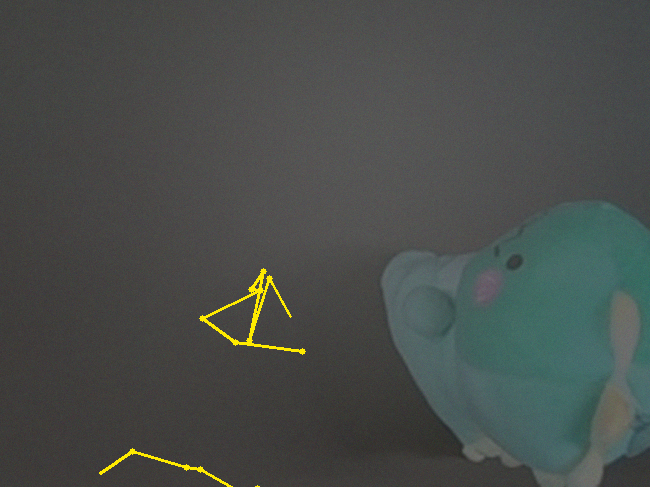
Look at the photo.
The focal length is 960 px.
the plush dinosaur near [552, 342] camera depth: 435 millimetres.
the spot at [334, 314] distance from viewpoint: 595 millimetres.
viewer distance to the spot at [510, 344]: 446 millimetres.
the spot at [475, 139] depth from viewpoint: 601 millimetres.
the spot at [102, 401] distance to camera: 575 millimetres.
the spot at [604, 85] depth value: 611 millimetres.
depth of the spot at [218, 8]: 571 millimetres.
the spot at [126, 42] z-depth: 564 millimetres.
